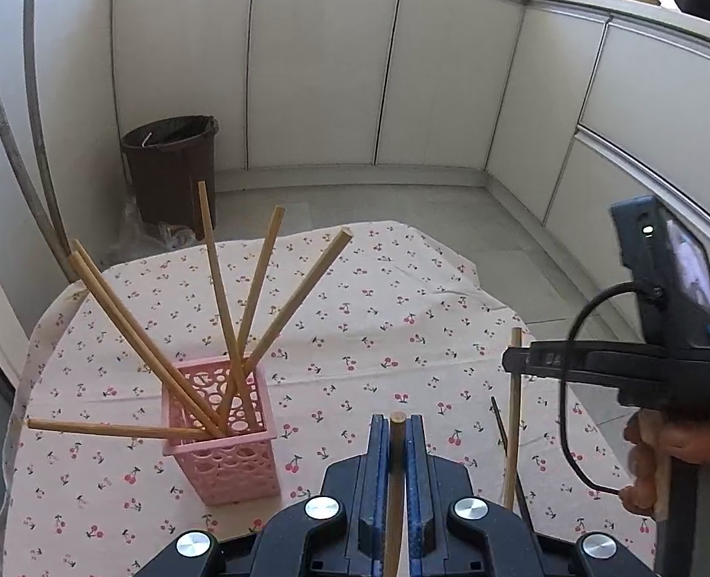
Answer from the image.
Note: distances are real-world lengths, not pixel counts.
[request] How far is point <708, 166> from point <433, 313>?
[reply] roughly 618 mm
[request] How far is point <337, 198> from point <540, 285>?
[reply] roughly 655 mm
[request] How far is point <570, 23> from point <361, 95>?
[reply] roughly 634 mm
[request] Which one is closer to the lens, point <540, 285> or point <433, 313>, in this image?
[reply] It looks like point <433, 313> is nearer.
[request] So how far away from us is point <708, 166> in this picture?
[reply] Approximately 528 mm.
